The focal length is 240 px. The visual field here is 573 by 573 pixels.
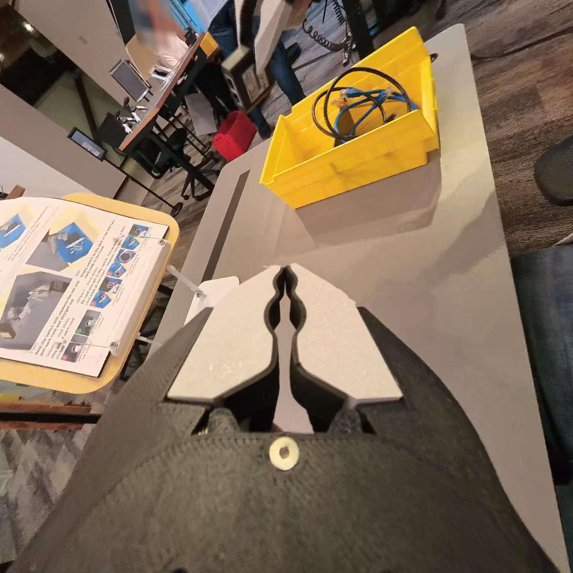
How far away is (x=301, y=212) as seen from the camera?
20.72 inches

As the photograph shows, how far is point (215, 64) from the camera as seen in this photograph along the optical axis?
8.767 feet

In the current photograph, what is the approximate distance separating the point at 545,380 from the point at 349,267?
0.25 meters

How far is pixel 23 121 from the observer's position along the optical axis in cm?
408.5

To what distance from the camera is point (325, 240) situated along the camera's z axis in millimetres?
450

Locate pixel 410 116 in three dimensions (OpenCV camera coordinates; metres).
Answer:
(0.163, -0.224, 0.316)

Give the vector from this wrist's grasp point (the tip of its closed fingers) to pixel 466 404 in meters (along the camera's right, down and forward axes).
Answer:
(0.180, 0.129, 0.099)

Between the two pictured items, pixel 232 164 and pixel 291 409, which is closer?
pixel 291 409

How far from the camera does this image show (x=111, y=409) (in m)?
0.06

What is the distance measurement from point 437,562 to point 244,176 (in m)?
0.85

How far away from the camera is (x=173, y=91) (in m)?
2.20

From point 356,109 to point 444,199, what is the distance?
0.30 meters

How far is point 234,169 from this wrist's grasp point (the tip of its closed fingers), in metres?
0.84

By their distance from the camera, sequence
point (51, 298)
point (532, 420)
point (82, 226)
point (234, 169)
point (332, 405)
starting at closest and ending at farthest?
point (332, 405) < point (532, 420) < point (51, 298) < point (82, 226) < point (234, 169)

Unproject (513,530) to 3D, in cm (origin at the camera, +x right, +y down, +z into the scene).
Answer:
(4.0, 4.3, 4.3)

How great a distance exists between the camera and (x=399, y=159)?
38.5cm

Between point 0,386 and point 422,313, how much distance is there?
4631mm

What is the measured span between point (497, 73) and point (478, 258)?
1.61 meters

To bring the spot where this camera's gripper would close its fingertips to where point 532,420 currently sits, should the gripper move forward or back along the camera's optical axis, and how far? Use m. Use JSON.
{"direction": "forward", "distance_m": 0.069}

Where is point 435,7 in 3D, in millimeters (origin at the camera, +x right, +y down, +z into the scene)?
(1088, -2037, 1758)

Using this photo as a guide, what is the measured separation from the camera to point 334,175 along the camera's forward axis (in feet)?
1.42

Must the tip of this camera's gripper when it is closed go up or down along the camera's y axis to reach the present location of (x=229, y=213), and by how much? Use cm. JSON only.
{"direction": "up", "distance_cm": 21.3}

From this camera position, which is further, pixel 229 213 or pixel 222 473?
pixel 229 213

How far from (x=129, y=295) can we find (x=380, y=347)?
44.6cm

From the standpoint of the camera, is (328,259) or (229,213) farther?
(229,213)

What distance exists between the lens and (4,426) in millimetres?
1819

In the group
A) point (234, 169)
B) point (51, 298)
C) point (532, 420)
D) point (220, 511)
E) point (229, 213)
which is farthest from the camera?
point (234, 169)
